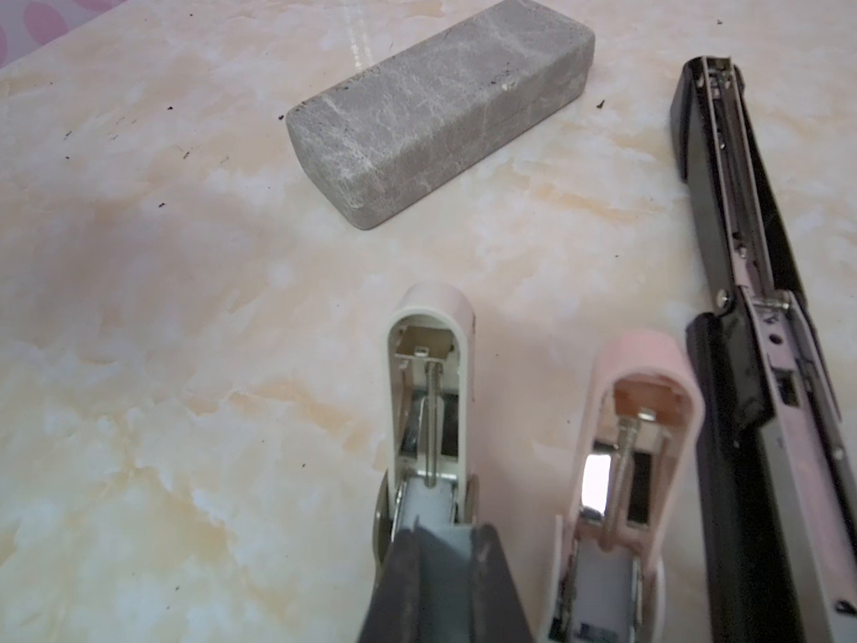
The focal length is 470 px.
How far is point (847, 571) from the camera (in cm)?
10.9
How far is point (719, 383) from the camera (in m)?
0.16
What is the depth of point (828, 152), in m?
0.23
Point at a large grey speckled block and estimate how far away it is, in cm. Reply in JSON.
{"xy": [404, 125], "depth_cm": 21.5}
